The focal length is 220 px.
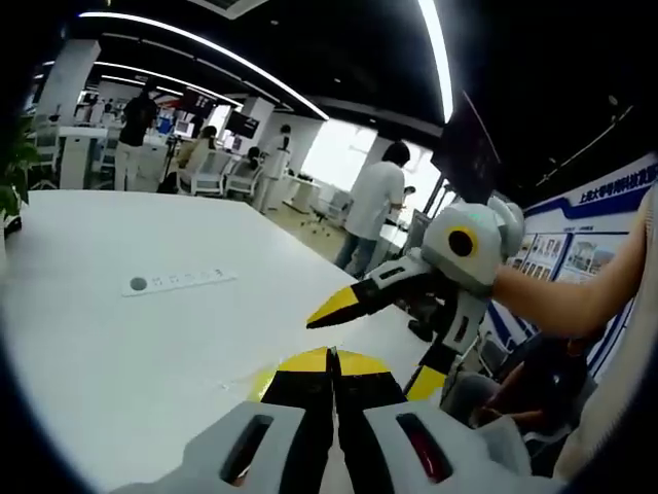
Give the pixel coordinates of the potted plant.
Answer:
[15, 175]

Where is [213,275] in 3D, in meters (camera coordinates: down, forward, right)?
(0.067, 0.466, -0.290)

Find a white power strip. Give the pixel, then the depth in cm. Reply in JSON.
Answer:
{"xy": [177, 281], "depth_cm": 37.7}

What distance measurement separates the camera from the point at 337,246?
12.837 ft

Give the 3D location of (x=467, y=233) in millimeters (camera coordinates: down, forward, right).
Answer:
(-11, 141, 100)

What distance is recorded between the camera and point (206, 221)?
69.8 centimetres

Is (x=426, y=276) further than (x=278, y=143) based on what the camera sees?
No

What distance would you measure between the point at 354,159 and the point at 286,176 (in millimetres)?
1884

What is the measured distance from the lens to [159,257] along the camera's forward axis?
1.322ft

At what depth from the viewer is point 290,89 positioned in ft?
12.082

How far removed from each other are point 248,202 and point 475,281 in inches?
146.59

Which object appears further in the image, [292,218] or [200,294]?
[292,218]

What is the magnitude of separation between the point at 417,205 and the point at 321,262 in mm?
4251

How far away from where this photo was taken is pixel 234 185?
2902mm

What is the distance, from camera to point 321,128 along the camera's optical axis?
5.253 meters

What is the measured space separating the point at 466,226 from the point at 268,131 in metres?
6.996

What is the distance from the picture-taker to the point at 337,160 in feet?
16.889

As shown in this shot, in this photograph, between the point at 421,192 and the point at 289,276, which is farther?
the point at 421,192

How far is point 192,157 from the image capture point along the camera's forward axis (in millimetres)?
1964
